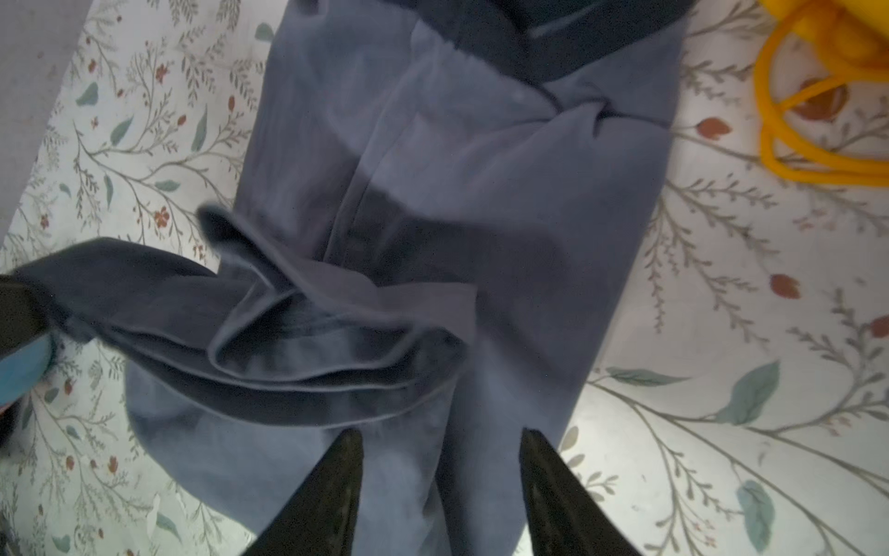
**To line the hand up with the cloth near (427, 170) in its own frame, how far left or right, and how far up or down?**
1 centimetre to the left; 6 centimetres up

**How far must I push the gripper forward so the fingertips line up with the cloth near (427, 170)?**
9 centimetres

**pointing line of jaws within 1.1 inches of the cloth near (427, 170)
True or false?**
False

